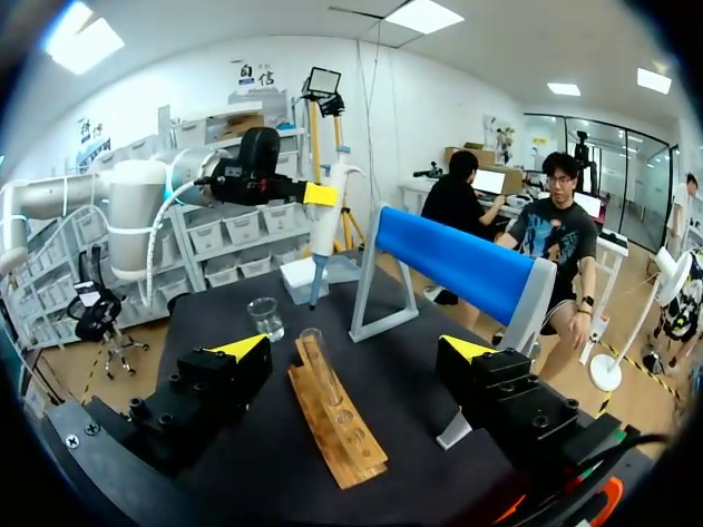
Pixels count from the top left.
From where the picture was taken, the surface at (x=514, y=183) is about 9 ft away.
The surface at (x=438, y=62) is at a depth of 8 ft.
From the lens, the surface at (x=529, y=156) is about 13 ft away.
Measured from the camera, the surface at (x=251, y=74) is 5 ft away.
